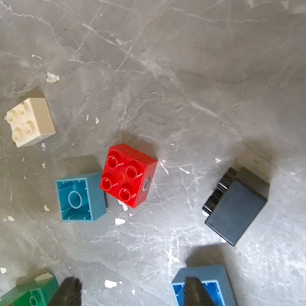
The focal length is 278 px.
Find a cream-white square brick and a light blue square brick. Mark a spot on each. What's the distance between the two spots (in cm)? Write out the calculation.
Cream-white square brick: pixel (31, 122), depth ≈ 23.5 cm
Light blue square brick: pixel (80, 197), depth ≈ 21.4 cm
Difference in the image plane ≈ 7.1 cm
Depth difference = 23.5 - 21.4 = 2.1 cm
Distance = sqrt(difference in the image plane^2 + depth difference^2) = sqrt(7.1^2 + 2.1^2) = 7.4 cm
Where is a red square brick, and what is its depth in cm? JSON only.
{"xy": [128, 174], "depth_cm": 19.4}
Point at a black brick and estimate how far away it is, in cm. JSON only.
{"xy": [237, 205], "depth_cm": 15.0}
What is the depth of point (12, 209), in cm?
28.7
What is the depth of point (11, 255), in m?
0.29
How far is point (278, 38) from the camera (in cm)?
16.4
